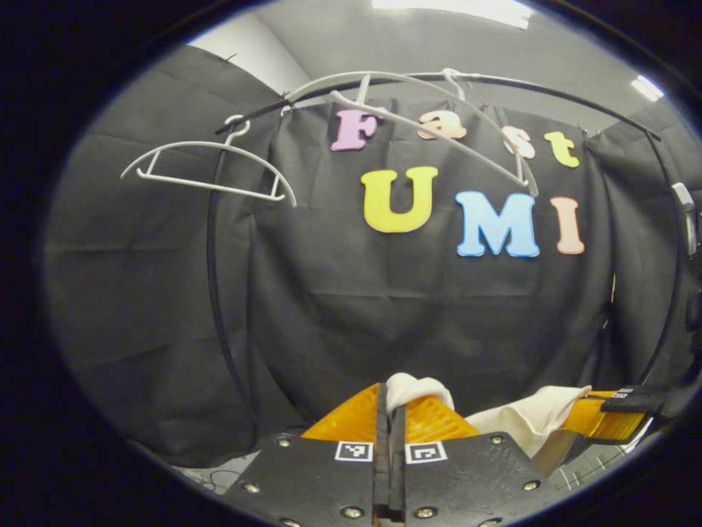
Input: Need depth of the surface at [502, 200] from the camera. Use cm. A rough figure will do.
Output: 76 centimetres
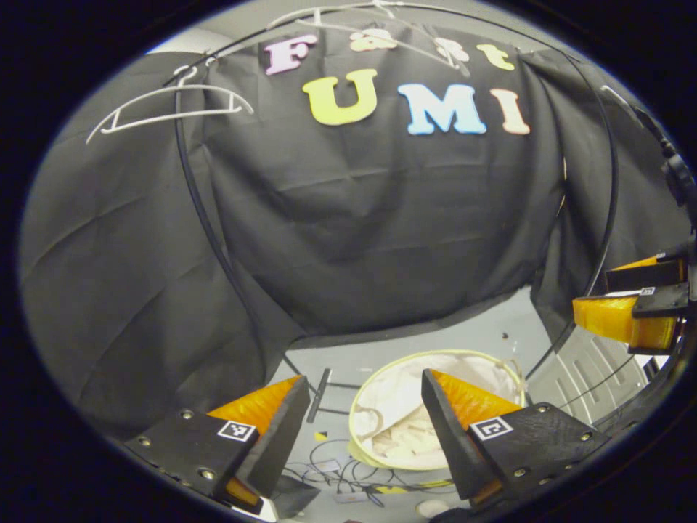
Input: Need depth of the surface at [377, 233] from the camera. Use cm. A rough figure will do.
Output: 91 centimetres
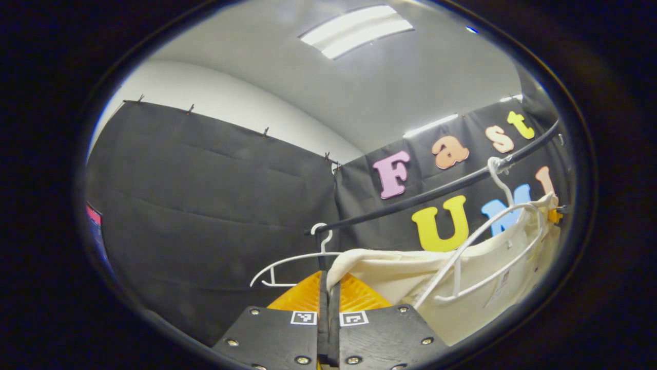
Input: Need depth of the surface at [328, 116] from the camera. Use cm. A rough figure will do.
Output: 212 centimetres
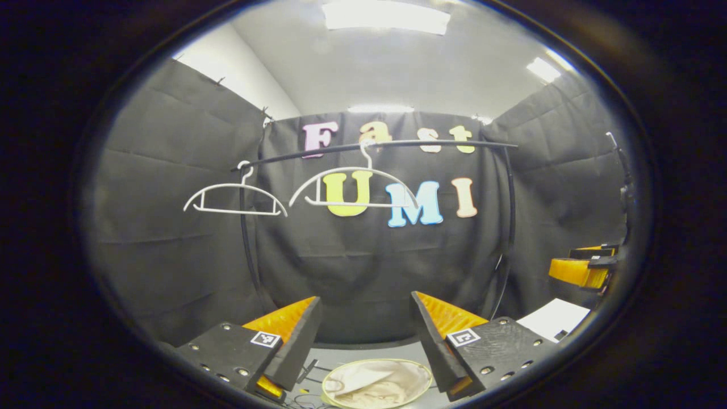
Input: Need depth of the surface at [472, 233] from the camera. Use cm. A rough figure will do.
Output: 98 centimetres
